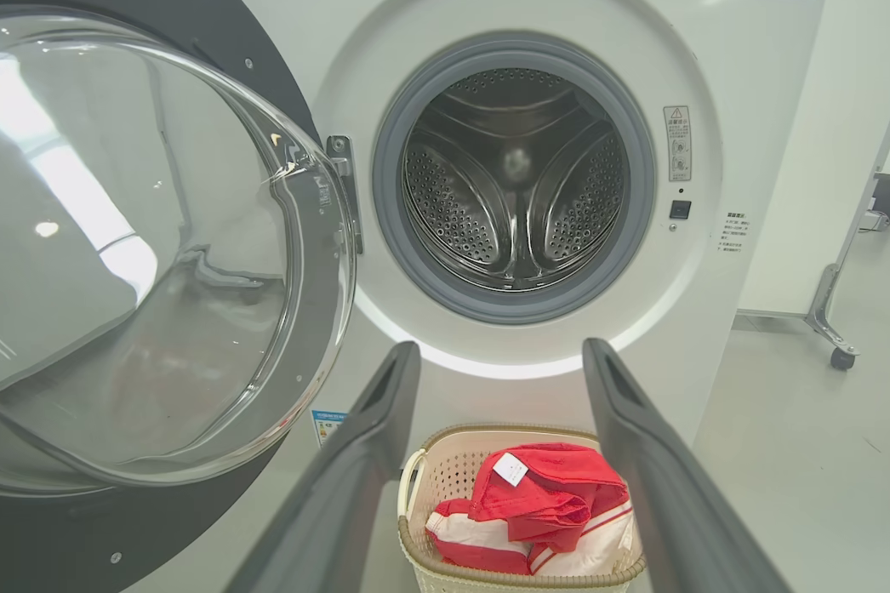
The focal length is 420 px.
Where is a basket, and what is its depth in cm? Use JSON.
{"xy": [449, 458], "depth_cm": 59.0}
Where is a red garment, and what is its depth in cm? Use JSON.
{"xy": [571, 487], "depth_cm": 48.5}
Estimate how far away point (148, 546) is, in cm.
28.3
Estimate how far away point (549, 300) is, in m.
0.53
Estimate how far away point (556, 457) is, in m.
0.48
